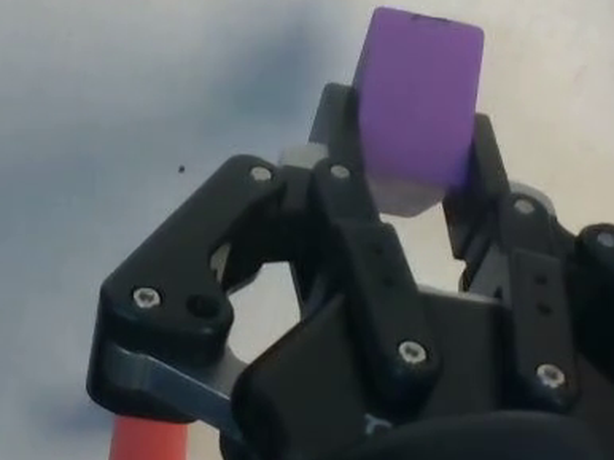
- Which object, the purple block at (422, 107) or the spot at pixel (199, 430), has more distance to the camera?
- The spot at pixel (199, 430).
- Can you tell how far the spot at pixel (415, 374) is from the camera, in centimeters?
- Roughly 13.5 centimeters.
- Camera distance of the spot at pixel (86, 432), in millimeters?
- Roughly 387 millimeters.
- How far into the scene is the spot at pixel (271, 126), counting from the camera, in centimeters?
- Roughly 31.6 centimeters.
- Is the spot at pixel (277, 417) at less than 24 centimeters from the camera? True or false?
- True.
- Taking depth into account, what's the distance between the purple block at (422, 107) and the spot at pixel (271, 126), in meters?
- Roughly 0.107 meters.
